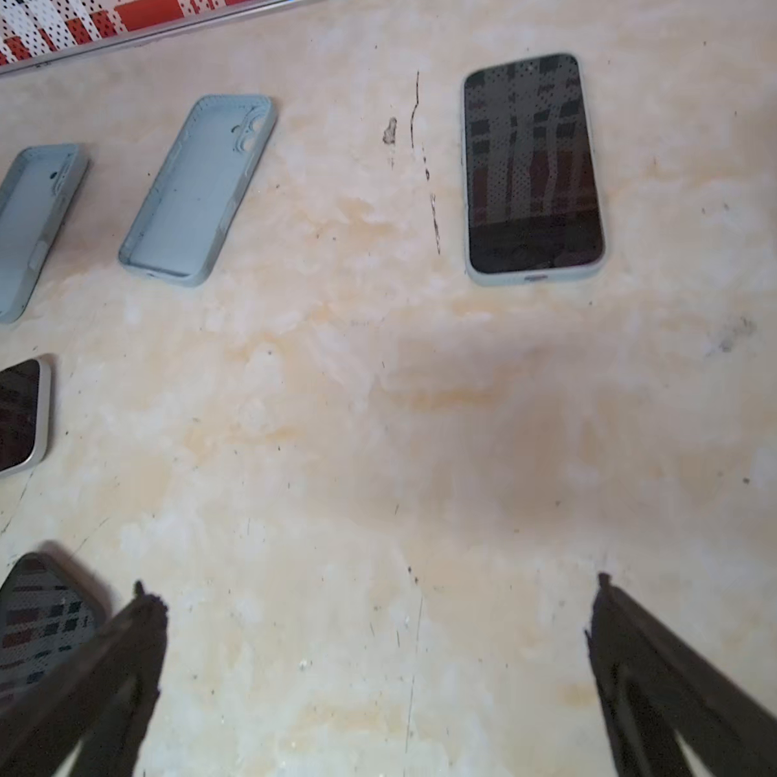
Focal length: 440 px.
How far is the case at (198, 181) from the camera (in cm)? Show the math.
Physical span: about 15.1 cm
Edges: (158, 277), (236, 95)
Span in pixels = sqrt((236 - 158)^2 + (277 - 95)^2) = 198 px
Distance from the camera = focal length * physical span / span in pixels = 440 * 15.1 / 198 = 33.6 cm
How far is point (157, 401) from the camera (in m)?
0.271
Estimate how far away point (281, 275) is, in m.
0.282
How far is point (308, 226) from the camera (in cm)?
28.9
